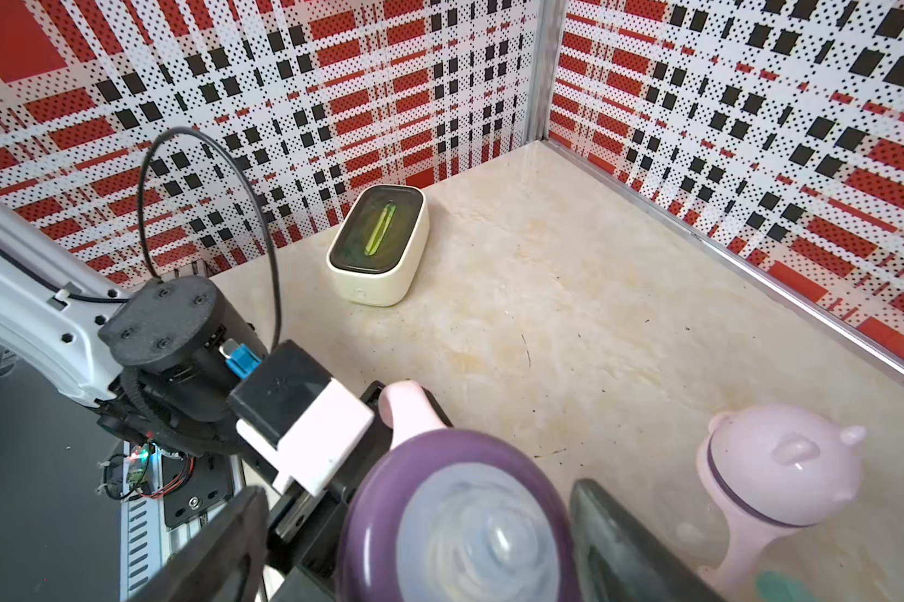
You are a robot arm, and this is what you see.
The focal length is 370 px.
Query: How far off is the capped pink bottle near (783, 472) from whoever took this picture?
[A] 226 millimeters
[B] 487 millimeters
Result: A
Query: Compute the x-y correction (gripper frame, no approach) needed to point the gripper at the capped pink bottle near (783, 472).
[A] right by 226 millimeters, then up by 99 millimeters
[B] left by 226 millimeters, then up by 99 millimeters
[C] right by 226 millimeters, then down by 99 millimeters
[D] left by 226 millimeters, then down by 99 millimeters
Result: C
